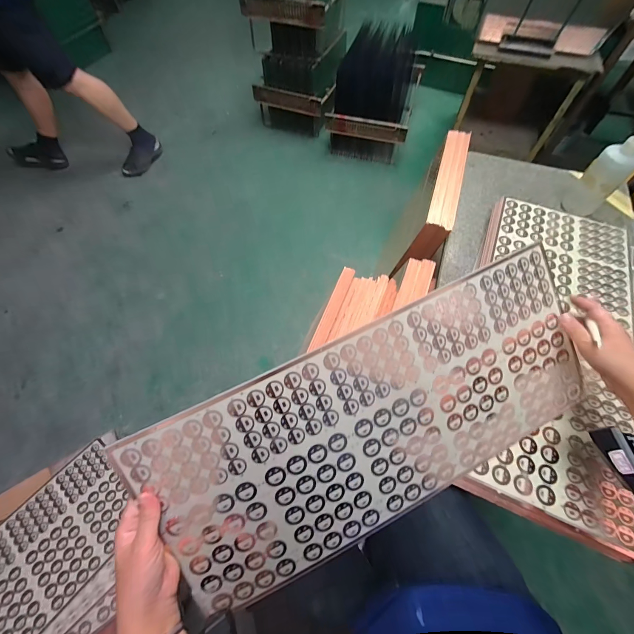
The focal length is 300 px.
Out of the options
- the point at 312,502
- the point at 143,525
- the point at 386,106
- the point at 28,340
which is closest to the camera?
the point at 143,525

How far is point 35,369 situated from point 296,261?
1.019 meters

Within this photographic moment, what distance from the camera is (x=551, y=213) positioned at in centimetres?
65.4

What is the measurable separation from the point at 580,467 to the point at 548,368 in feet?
0.460

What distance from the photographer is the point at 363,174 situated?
1523 millimetres

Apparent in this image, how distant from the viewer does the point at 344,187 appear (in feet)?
4.860

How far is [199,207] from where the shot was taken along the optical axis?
1.431 metres

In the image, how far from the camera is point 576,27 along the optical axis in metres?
1.043

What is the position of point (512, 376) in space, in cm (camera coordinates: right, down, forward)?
(28.2, 8.5, 42.8)

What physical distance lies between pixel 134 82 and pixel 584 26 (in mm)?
2532

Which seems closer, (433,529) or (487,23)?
(433,529)

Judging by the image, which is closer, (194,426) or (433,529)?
(194,426)

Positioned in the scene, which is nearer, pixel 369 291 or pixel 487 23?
pixel 369 291

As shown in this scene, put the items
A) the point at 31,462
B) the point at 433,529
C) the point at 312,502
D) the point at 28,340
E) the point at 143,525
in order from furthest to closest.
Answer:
the point at 28,340
the point at 31,462
the point at 433,529
the point at 312,502
the point at 143,525

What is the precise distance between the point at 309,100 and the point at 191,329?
132.8 cm

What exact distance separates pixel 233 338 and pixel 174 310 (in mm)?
278

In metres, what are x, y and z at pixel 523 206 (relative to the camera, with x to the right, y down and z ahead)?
(0.463, -0.247, 0.665)

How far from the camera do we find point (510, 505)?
411 millimetres

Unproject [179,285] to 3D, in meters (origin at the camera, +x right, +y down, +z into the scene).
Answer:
(-0.571, -0.130, 1.233)

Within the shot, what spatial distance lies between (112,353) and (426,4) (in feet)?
8.105

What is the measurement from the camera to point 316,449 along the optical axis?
36.6 centimetres

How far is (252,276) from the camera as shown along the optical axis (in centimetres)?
125.2

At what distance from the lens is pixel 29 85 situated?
133.1 cm
